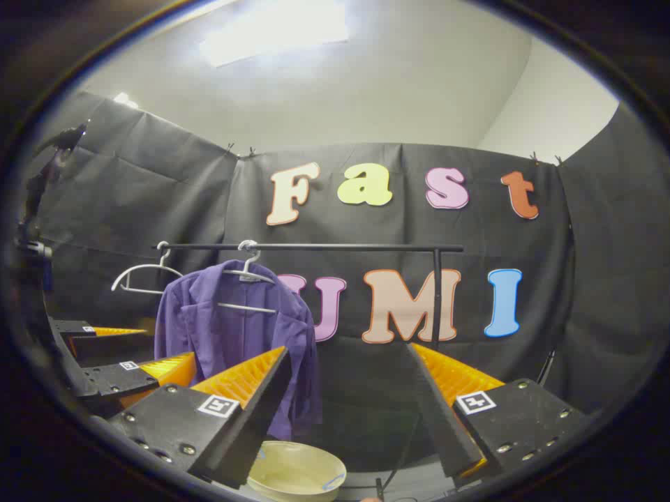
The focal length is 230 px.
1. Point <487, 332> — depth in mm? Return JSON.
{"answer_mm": 636}
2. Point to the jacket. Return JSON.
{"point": [226, 328]}
